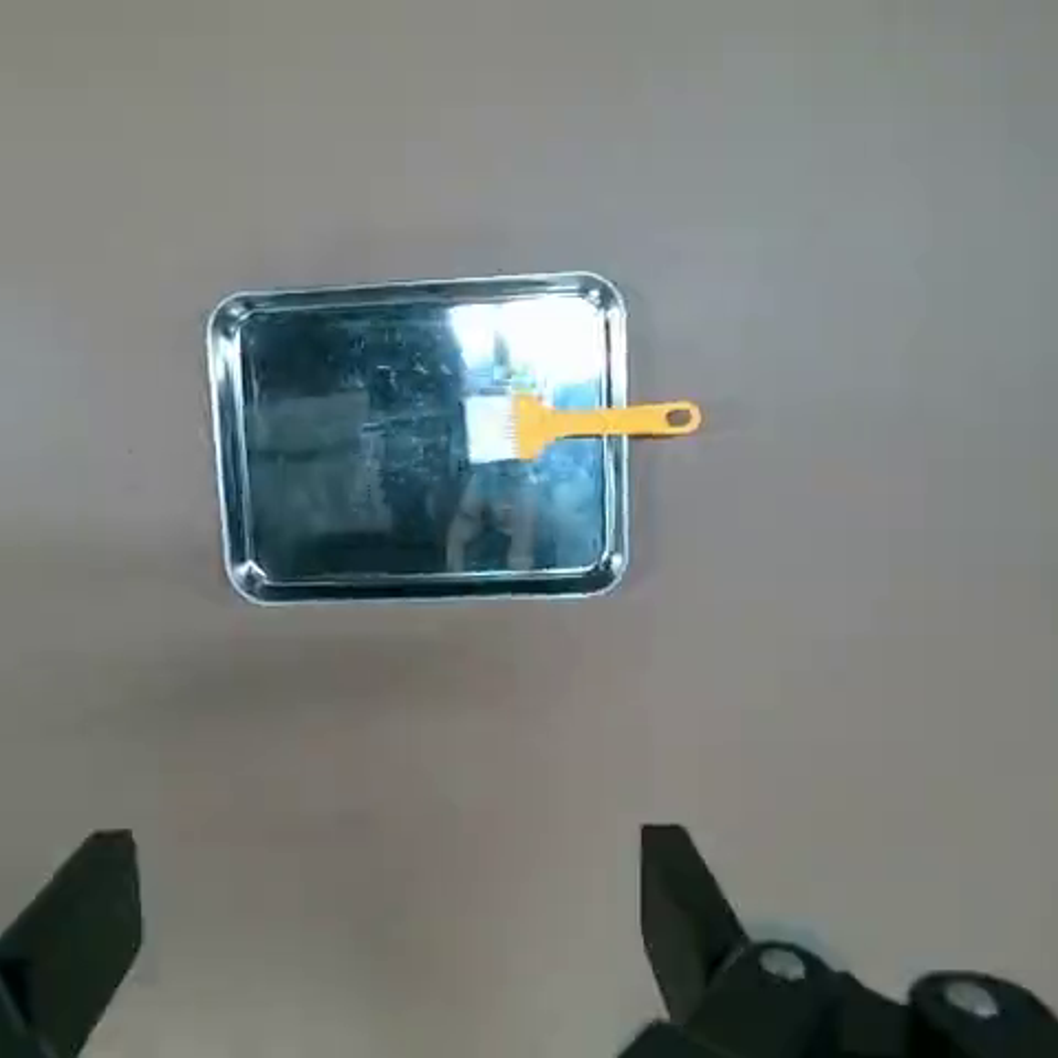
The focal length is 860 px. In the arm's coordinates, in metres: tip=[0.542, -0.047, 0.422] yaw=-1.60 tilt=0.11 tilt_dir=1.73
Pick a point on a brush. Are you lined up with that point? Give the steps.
Brush: at (512, 424)
Where the gripper would land: (499, 529)
Error right in the picture ≈ 0.009 m
Error up in the picture ≈ 0.069 m
Picture right, in the arm's axes = (cos(yaw), sin(yaw)) = (cos(-1.60), sin(-1.60)) = (-0.029, -1.000)
Picture up, in the arm's axes = (-sin(yaw), cos(yaw)) = (1.000, -0.029)
Move = error right * picture right + error up * picture up = 0.009 * (-0.029, -1.000) + 0.069 * (1.000, -0.029) = (0.069, -0.011) m
Goal = tip + move = (0.542, -0.047) + (0.069, -0.011) = (0.611, -0.058) m
Length of the move = sqrt(0.069^2 + (-0.011)^2) = 0.070 m
Lined up (within 0.02 m)? 0.070 >= 0.02, so no
